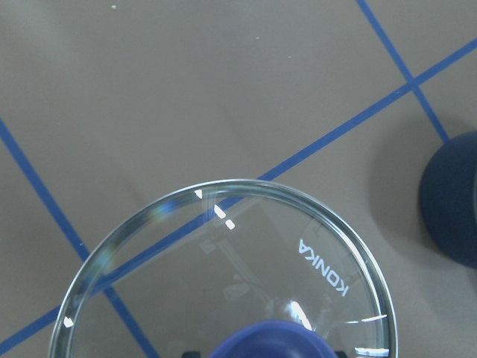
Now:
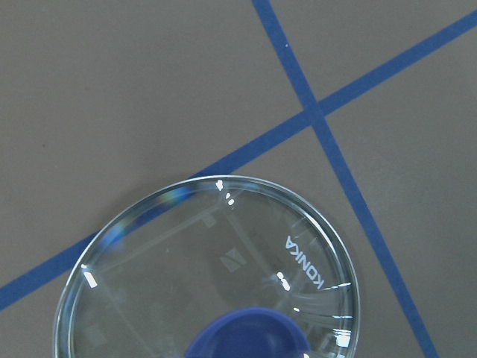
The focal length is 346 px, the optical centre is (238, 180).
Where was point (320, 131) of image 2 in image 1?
[108, 293]
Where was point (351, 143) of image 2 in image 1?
[132, 298]
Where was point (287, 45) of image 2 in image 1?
[82, 243]
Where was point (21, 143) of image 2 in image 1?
out of view
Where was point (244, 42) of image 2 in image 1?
[53, 245]
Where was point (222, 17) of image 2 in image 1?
[38, 232]
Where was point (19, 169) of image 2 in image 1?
out of view
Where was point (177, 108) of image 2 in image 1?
[11, 289]
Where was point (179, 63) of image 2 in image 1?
[12, 263]
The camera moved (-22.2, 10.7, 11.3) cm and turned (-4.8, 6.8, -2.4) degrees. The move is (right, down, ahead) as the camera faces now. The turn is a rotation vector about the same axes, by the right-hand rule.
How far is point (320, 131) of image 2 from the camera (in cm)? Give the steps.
Same point in image 1: (108, 293)
Lens distortion: small
With the camera's turn undone = (108, 293) rotated by (4.8, -6.8, 2.4) degrees = (58, 260)
Disparity in x = 58 - 320 = -262 px
Pixels from centre = 58 - 238 = -180 px
Depth = (focal length · move right - pixels from centre · move ahead) / disparity = (346 · (-22.2) - (-180) · 11.3) / (-262) = (-7681.2 - (-2034)) / (-262) = -5647.2 / (-262) = 21.6 cm
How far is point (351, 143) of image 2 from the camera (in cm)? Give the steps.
Same point in image 1: (132, 298)
Lens distortion: small
With the camera's turn undone = (132, 298) rotated by (4.8, -6.8, 2.4) degrees = (84, 266)
Disparity in x = 84 - 351 = -267 px
Pixels from centre = 84 - 238 = -154 px
Depth = (focal length · move right - pixels from centre · move ahead) / disparity = (346 · (-22.2) - (-154) · 11.3) / (-267) = (-7681.2 - (-1740.2)) / (-267) = -5941 / (-267) = 22.3 cm
